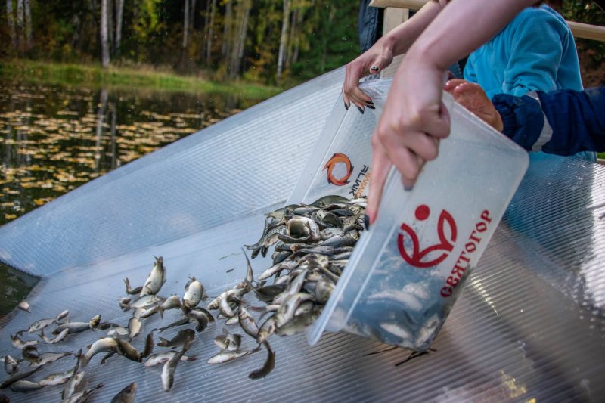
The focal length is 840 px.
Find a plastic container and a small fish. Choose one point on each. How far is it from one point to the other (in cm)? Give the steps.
Plastic container: pixel (426, 238), depth ≈ 100.7 cm
Small fish: pixel (230, 355), depth ≈ 125.8 cm
Offset across the image ≈ 31.6 cm
Depth offset = 125.8 − 100.7 = 25.1 cm
Distance = √(offset across the image² + depth offset²) = √(31.6² + 25.1²) = 40.4 cm
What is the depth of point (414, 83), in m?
0.86
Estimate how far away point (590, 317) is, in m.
1.12
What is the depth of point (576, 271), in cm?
119.7
